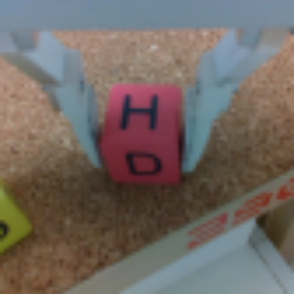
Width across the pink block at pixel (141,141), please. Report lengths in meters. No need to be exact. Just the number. 0.03
